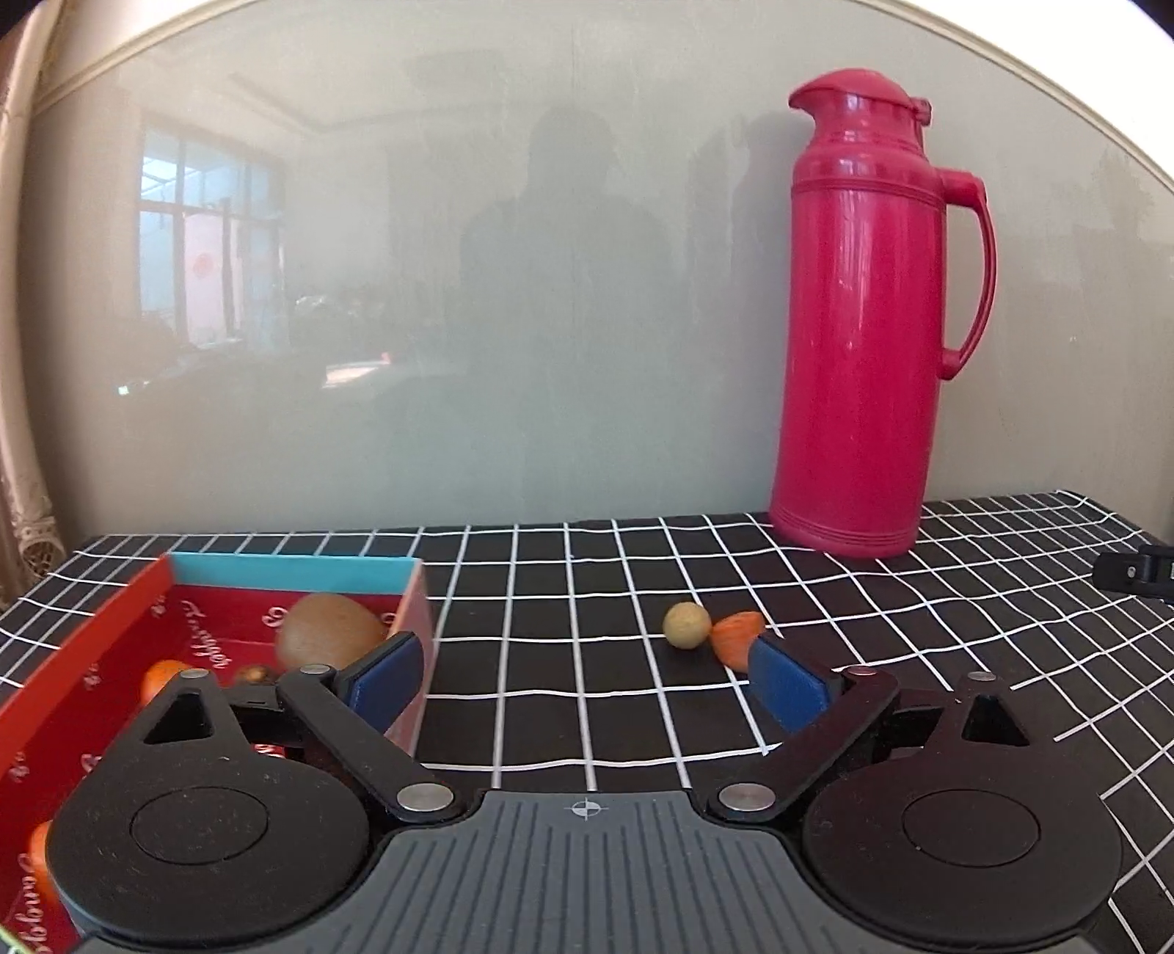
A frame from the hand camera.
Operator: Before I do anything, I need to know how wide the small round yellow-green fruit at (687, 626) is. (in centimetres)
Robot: 2.6
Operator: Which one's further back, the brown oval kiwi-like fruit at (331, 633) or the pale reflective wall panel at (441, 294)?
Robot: pale reflective wall panel
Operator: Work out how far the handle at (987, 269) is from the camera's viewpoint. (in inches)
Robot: 12.2
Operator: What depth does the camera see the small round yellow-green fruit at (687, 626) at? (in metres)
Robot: 0.281
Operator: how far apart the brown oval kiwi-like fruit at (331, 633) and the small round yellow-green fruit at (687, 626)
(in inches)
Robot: 7.0
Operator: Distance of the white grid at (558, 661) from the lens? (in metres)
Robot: 0.285
